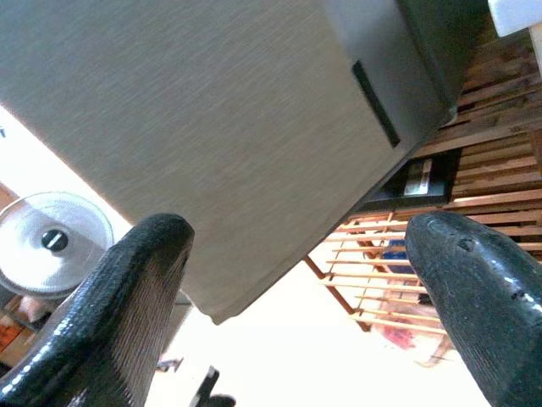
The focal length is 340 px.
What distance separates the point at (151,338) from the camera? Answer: Somewhere near 7.4 cm.
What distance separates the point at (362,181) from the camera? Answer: Somewhere near 46.0 cm.
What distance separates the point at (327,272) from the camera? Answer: Somewhere near 92.4 cm.
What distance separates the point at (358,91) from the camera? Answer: Somewhere near 43.8 cm.
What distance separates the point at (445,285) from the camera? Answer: Somewhere near 8.2 cm.
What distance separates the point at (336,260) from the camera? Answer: Somewhere near 94.6 cm.
